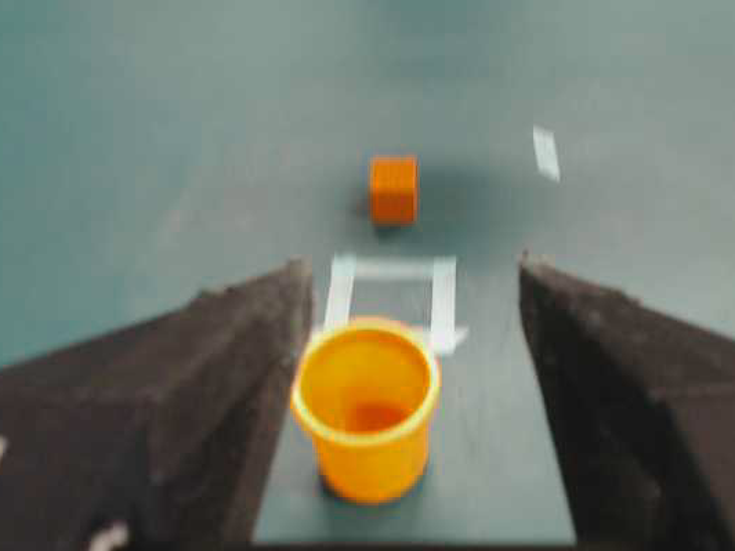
Would a 15 mm slot accommodate the cube widthwise? -> no
What's farther from the viewpoint: the cup or the cube? -> the cube
Give the true size of the cube along its longest axis. -> 41 mm
